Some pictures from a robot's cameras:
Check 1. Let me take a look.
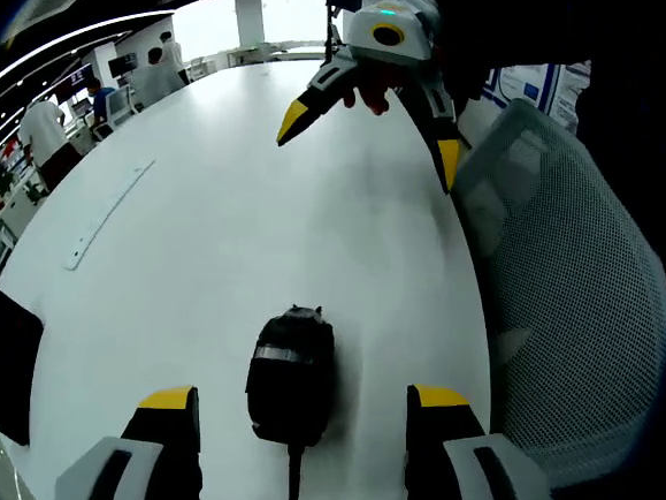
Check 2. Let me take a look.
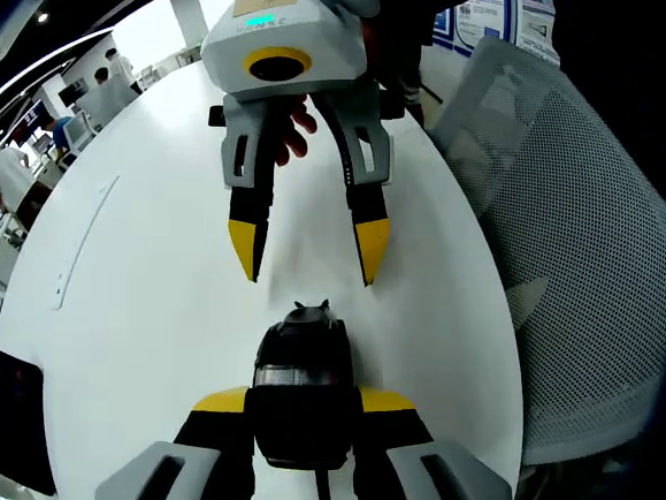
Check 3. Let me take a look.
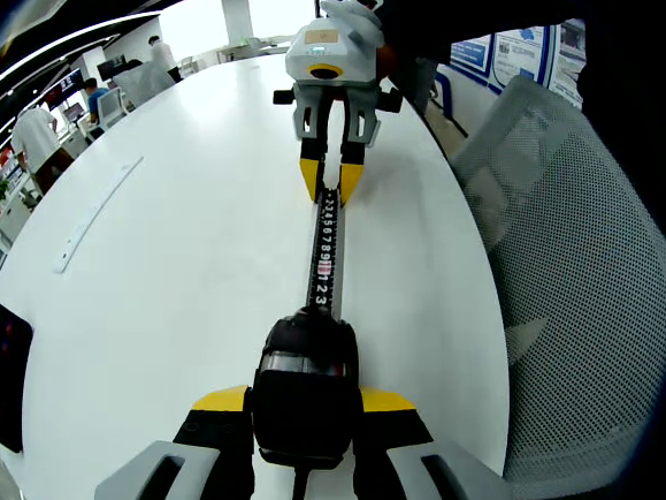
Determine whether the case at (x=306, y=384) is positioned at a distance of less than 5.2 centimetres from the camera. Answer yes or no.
No.
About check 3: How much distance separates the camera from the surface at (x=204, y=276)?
About 20.9 centimetres.
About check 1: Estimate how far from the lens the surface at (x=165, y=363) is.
About 17.7 centimetres.
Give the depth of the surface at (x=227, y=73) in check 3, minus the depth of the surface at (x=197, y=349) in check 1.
69.2 centimetres.
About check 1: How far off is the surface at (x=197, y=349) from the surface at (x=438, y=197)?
About 34.3 centimetres.
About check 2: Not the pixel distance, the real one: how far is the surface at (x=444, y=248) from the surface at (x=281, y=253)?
About 14.8 centimetres.
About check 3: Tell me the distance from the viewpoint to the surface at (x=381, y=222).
About 24.8 centimetres.
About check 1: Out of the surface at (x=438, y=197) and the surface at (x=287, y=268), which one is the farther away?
The surface at (x=438, y=197).
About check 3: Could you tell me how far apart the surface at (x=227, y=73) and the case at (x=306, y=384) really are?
About 131.1 centimetres.
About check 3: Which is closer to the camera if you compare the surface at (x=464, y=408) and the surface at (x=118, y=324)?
The surface at (x=464, y=408).
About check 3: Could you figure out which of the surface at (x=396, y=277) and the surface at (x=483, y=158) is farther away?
The surface at (x=483, y=158).
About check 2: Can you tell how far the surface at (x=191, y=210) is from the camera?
About 25.9 centimetres.
